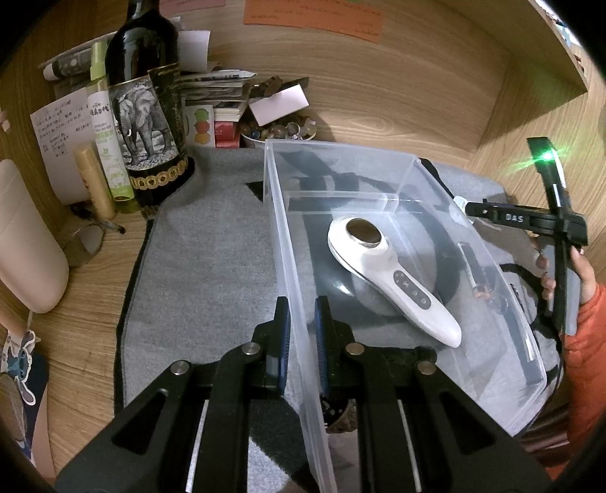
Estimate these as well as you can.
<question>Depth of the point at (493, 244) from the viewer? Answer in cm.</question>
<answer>Roughly 26.8 cm.</answer>
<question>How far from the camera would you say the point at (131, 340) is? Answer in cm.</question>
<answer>It's roughly 13.3 cm from the lens.</answer>
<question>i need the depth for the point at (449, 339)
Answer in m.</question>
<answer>The camera is 0.150 m from the point at (449, 339).</answer>
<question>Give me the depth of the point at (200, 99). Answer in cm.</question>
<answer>The point at (200, 99) sits about 20.2 cm away.</answer>
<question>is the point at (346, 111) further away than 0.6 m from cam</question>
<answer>nope</answer>
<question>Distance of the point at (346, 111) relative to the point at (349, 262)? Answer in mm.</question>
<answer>roughly 298 mm</answer>
